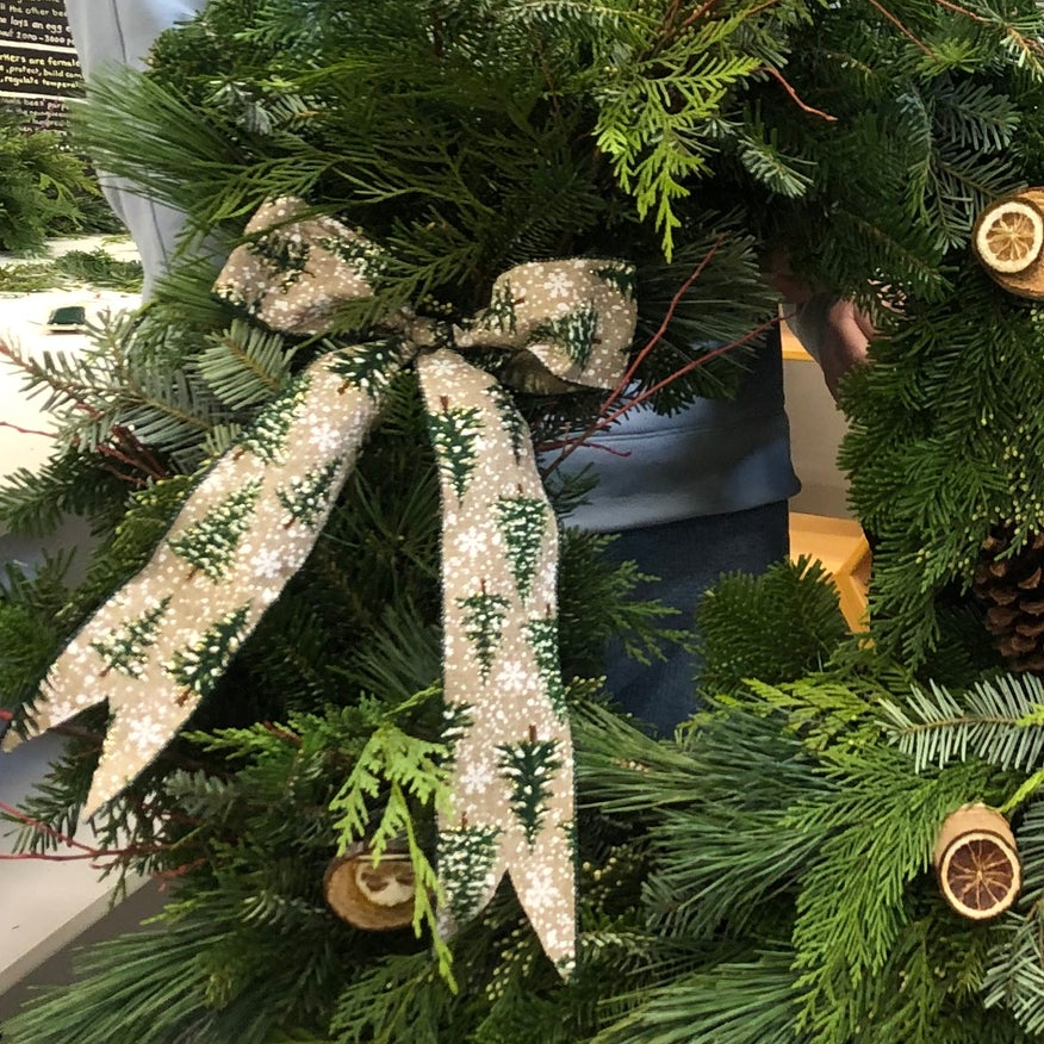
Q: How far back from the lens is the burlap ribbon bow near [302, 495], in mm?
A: 1362 millimetres
